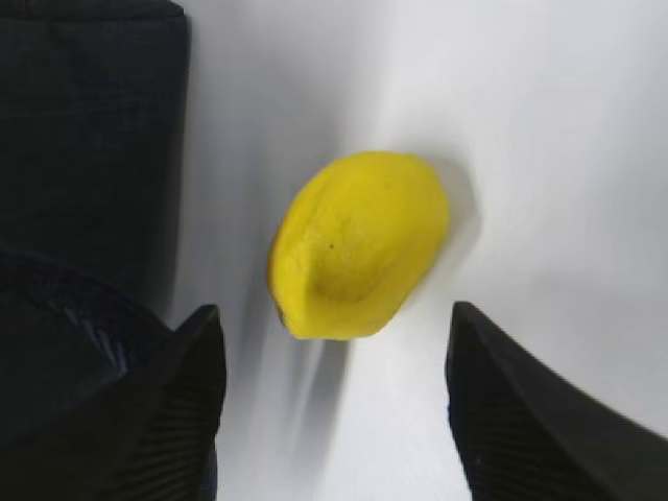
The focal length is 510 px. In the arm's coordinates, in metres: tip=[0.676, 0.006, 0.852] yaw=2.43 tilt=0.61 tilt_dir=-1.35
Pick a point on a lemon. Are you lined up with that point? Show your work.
Lemon: pixel (358, 244)
Going straight down, the gripper lands at: (386, 308)
Gap right in the picture ≈ -0.004 m
Gap up in the picture ≈ 0.020 m
Picture right, in the arm's axes = (cos(yaw), sin(yaw)) = (cos(2.43), sin(2.43)) = (-0.757, 0.653)
Picture up, in the arm's axes = (-sin(yaw), cos(yaw)) = (-0.653, -0.757)
Move = gap right · picture right + gap up · picture up = -0.004 · (-0.757, 0.653) + 0.020 · (-0.653, -0.757) = (-0.010, -0.018) m
Target = tip + move = (0.676, 0.006) + (-0.010, -0.018) = (0.666, -0.012) m
Length of the move = √((-0.010)² + (-0.018)²) = 0.021 m
Lined up (within 0.02 m)? 0.021 ≥ 0.02, so no
